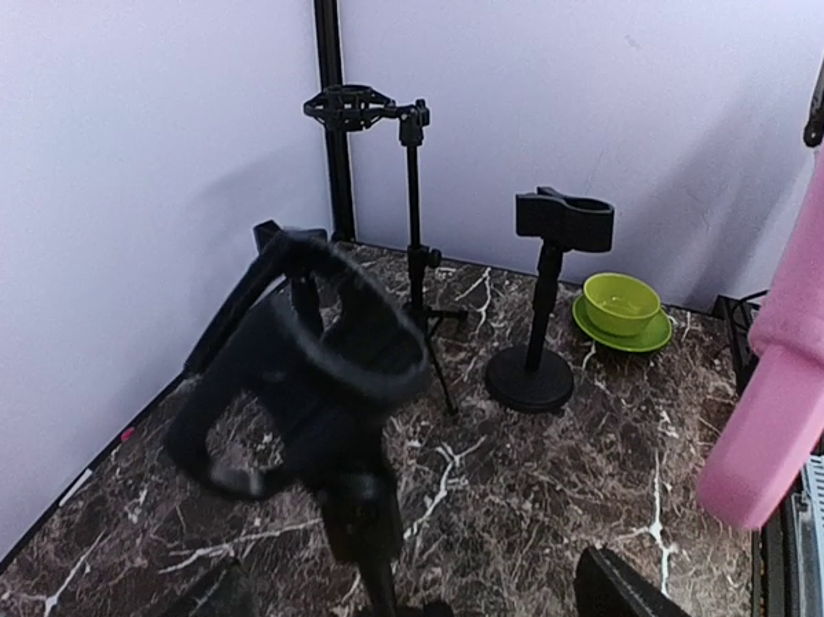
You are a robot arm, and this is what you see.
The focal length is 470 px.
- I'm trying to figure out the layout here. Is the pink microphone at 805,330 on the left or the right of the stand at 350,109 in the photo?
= right
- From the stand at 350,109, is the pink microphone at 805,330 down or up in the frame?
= down
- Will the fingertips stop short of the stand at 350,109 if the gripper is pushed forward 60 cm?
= No
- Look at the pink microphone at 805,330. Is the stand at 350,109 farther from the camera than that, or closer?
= farther
